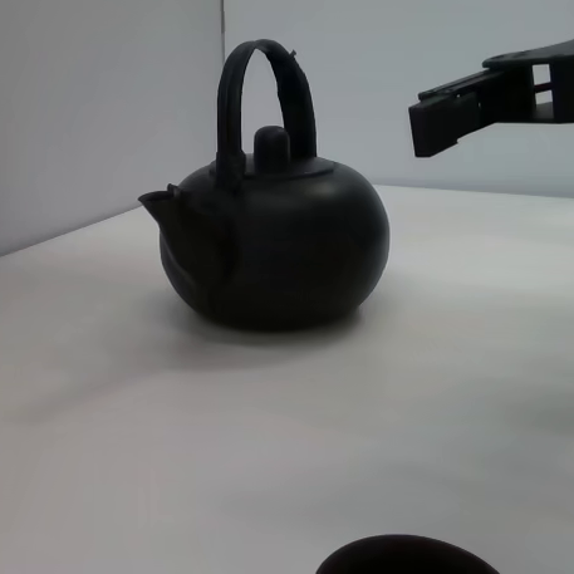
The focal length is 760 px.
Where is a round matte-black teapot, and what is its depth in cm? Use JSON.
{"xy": [275, 234], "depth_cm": 39.5}
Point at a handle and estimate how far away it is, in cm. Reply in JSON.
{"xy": [292, 83], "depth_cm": 45.4}
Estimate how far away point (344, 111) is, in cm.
80.7
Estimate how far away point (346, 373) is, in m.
0.379
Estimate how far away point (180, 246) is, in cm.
38.9
